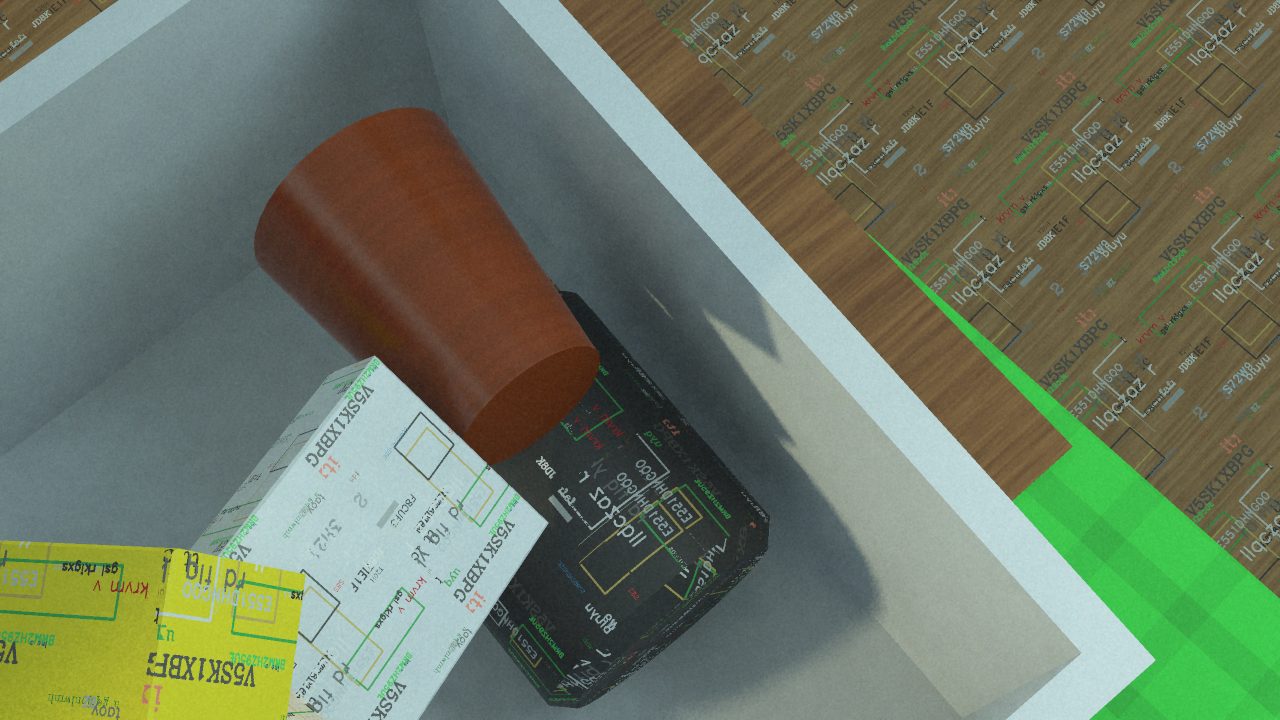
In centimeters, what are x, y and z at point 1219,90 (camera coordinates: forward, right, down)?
(157.0, 52.5, -24.4)

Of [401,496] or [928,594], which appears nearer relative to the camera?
[401,496]

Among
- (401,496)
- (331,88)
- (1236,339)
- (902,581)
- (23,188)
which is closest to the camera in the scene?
(401,496)

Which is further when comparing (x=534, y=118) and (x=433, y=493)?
(x=534, y=118)

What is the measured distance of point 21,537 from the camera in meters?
0.59

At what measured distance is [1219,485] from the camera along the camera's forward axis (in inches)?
57.65

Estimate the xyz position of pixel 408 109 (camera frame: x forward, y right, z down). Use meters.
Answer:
(0.483, -0.065, -0.070)

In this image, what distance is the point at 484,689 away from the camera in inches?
22.53

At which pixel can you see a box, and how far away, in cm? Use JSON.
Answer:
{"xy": [377, 544], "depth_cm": 43.5}

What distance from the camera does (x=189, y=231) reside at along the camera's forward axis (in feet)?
1.84

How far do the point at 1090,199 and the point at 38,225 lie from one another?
1195 mm

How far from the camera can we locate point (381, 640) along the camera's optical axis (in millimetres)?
431

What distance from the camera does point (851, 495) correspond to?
49.4 centimetres

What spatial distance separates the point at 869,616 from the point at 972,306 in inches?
38.09

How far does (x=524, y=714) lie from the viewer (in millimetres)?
570

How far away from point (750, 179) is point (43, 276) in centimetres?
24.7

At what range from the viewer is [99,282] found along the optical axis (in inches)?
21.53

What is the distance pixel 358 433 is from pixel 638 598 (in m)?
0.10
